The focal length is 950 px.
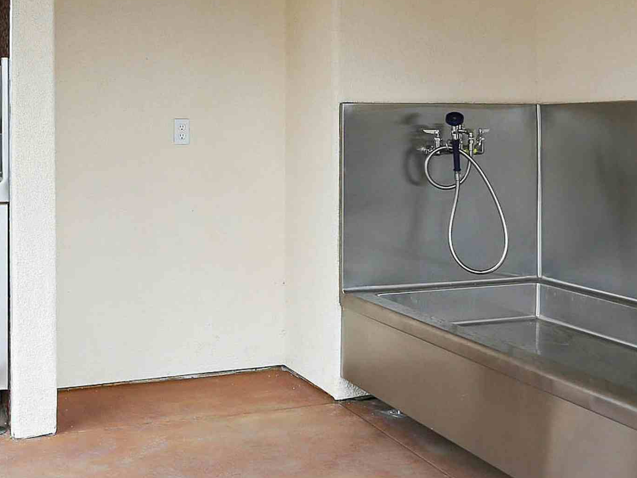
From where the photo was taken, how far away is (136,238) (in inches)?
151

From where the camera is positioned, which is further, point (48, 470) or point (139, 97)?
point (139, 97)

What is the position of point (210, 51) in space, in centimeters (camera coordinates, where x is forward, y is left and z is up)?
(392, 45, 77)

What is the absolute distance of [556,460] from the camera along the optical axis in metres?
2.63

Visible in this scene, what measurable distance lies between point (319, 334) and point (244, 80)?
1099mm

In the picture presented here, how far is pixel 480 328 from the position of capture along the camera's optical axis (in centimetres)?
370

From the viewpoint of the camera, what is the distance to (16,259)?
3.03m

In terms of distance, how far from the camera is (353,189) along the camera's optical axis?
12.3 feet

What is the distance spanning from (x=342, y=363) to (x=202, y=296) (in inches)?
26.3

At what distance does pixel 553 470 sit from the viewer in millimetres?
2637

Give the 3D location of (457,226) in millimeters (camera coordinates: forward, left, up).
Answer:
(3987, -533, 48)

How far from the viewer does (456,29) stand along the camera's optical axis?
12.8 feet

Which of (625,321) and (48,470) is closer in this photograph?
(48,470)

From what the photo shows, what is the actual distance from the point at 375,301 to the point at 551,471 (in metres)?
1.10

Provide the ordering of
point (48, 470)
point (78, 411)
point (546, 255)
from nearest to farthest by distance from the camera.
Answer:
point (48, 470) → point (78, 411) → point (546, 255)

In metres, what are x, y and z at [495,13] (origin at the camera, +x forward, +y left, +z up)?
(3.98, -0.67, 0.88)

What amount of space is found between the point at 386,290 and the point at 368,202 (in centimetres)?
35

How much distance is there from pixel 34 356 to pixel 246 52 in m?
1.62

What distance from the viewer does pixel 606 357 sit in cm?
338

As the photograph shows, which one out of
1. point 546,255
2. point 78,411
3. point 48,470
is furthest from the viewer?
point 546,255

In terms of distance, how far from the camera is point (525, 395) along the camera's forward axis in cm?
275

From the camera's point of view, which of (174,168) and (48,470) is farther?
(174,168)

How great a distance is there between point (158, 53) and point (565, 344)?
1876mm
